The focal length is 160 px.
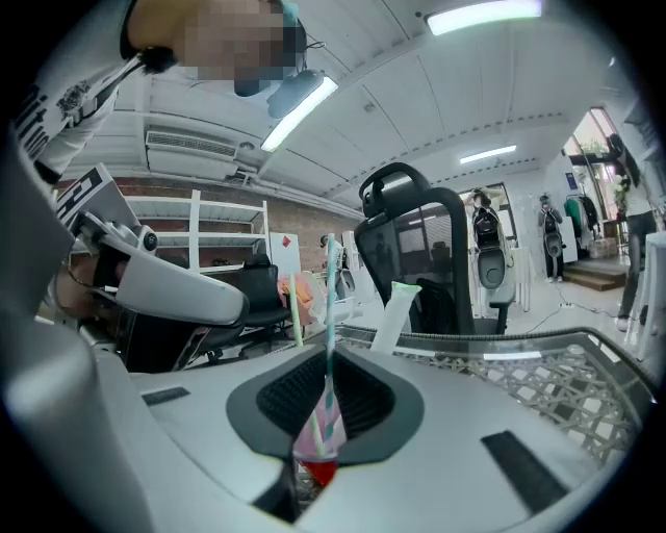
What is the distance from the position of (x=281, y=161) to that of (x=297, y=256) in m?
1.65

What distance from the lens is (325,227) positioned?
3840mm

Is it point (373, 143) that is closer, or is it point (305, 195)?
point (373, 143)

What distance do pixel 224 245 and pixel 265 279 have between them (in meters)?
0.94

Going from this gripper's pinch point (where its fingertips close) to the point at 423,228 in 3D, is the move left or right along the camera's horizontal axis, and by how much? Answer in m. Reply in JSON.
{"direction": "right", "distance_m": 0.261}

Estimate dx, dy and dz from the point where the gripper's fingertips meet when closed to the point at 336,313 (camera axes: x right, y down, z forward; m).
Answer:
(0.030, 0.349, 1.128)

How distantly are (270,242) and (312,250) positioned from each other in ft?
4.56

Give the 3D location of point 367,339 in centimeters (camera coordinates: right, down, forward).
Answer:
(8.1, 18.1, 34.9)

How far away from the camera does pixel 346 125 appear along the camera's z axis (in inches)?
69.06

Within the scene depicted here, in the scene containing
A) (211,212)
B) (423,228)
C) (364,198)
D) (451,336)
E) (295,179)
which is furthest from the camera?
(295,179)

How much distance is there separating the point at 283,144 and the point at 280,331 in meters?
2.47

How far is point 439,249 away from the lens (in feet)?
1.27

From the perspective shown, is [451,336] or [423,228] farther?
[423,228]

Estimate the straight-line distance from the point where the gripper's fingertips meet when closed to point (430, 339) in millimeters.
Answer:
260

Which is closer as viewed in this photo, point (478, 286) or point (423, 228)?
point (423, 228)

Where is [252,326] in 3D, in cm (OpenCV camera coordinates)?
(-70.5, 53.9, 121.7)

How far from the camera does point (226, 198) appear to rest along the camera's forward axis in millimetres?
2159

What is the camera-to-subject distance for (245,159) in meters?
2.05

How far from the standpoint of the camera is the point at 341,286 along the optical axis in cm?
249.2

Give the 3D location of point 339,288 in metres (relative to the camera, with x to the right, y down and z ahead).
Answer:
(0.096, 0.398, 2.498)

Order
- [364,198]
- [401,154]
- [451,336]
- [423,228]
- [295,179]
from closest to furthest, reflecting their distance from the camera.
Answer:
[451,336]
[423,228]
[364,198]
[401,154]
[295,179]

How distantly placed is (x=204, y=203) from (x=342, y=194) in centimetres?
310.0

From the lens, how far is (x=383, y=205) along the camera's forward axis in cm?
47.0

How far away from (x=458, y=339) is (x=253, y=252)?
8.792 feet

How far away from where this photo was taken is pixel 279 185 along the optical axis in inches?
99.16

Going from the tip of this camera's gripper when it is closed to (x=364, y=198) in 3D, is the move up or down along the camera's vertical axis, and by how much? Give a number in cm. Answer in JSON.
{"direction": "up", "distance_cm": 28.5}

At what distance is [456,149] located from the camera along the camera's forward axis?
212.3 cm
